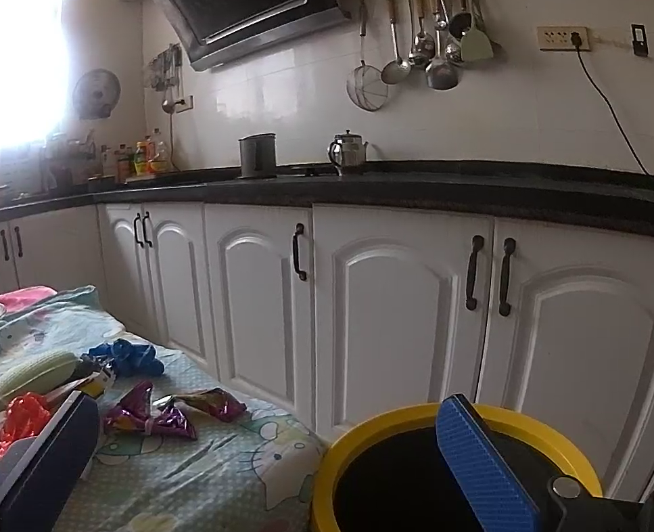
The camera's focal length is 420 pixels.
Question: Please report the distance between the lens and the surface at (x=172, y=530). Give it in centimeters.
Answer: ~21.2 cm

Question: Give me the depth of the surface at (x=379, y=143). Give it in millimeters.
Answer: ~1371 mm

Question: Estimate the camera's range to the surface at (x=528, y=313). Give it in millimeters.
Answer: ~626 mm

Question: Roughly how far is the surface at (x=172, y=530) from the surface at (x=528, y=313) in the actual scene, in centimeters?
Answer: ~60.3 cm

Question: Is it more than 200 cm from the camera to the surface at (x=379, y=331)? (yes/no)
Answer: no

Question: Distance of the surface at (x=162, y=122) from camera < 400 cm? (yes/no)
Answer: yes

